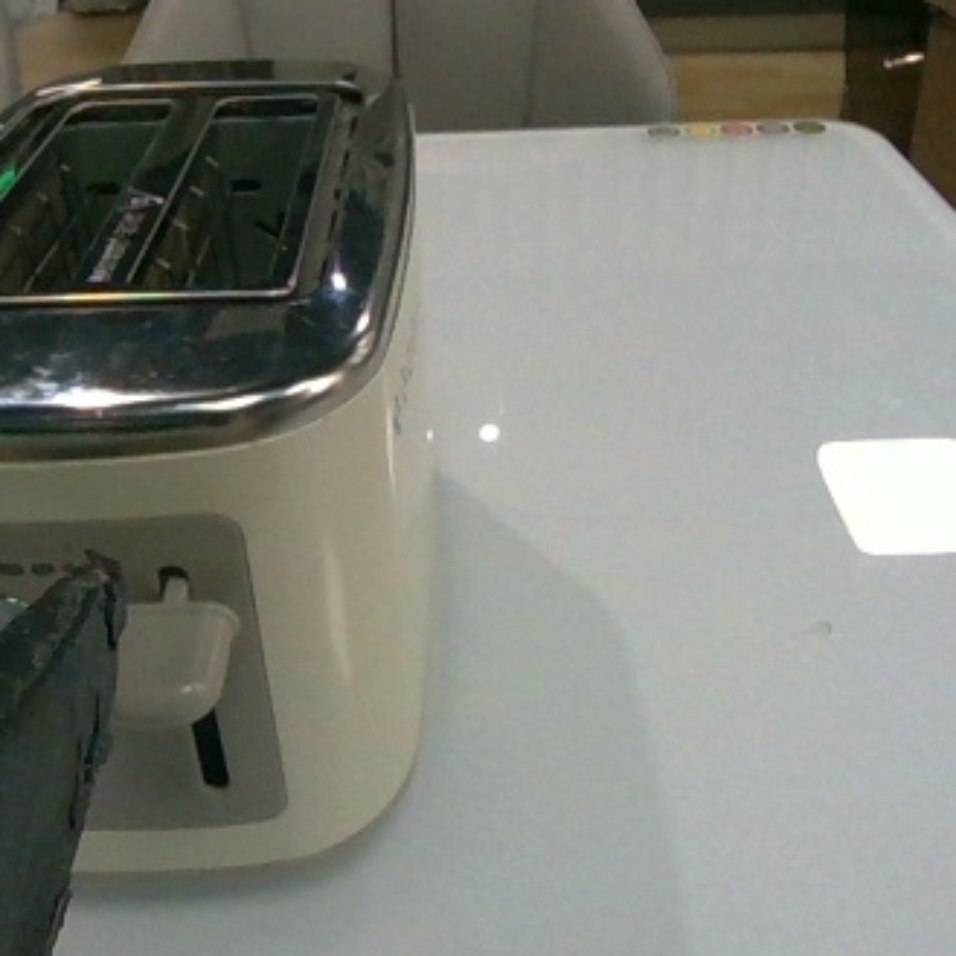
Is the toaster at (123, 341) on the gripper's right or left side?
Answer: left
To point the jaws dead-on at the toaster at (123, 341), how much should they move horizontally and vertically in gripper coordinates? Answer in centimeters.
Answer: left: 8.6cm, down: 7.2cm
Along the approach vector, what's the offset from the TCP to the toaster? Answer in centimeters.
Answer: 15.5cm
